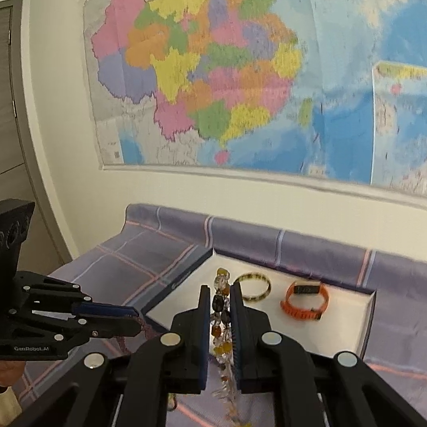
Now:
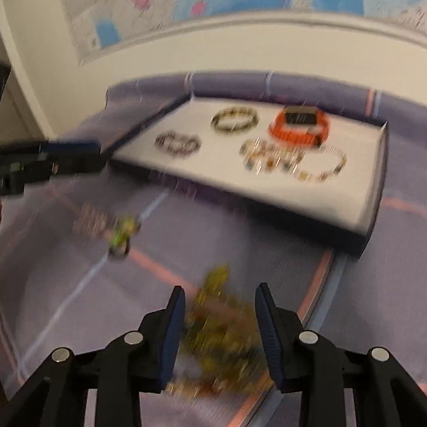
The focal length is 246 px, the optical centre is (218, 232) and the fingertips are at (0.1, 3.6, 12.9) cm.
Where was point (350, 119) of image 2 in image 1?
[346, 289]
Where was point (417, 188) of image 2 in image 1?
[391, 348]
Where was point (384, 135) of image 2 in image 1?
[372, 301]
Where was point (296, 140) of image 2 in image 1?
[302, 315]
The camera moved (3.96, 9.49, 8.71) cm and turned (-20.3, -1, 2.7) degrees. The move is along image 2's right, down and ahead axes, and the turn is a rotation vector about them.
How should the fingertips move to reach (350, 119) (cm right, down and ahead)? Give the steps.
In image 1: (346, 289)
Lens distortion: too large to triangulate
Depth by eye ≈ 24.3 cm
Right of the camera ≈ 16.0 cm
Down from the camera ≈ -13.6 cm
Offset = (right, down, depth) - fingertips = (16.0, -13.6, 24.3) - (0.1, 3.6, 12.9) = (15.9, -17.2, 11.4) cm
If I closed now, would that point be between the fingertips? no
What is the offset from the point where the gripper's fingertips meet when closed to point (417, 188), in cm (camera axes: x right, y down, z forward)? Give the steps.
In image 1: (391, 348)
Lens distortion: too large to triangulate
Depth by eye ≈ 18.2 cm
Right of the camera ≈ 19.8 cm
Down from the camera ≈ -4.3 cm
Offset = (right, down, depth) - fingertips = (19.8, -4.3, 18.2) - (0.1, 3.6, 12.9) = (19.7, -7.9, 5.3) cm
If I closed now, would that point be between the fingertips? no
